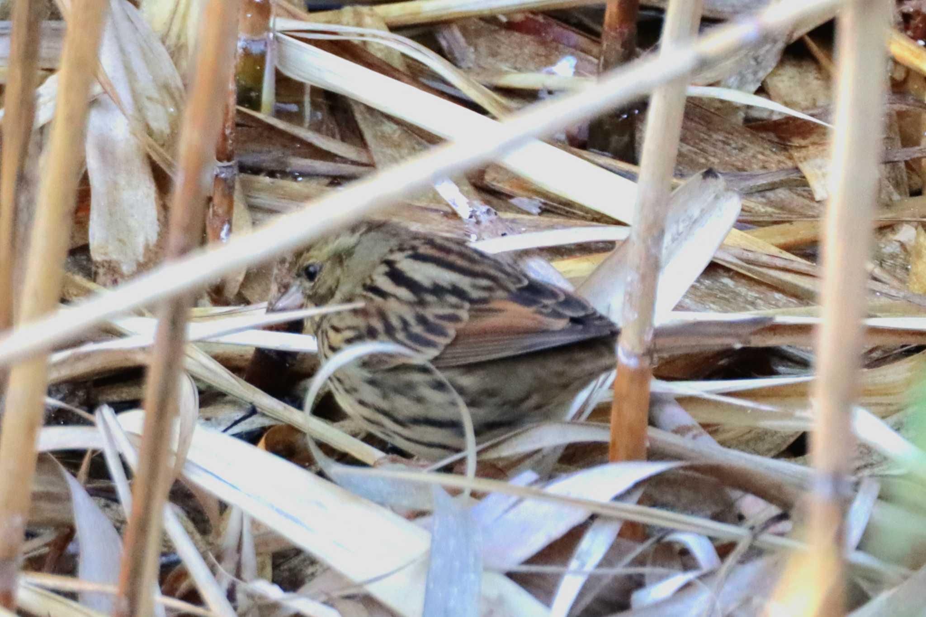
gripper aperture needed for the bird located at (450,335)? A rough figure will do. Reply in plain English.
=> That'd be about 3 inches.
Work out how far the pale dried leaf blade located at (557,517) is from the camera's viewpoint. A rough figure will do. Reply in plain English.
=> Somewhere near 16 inches.
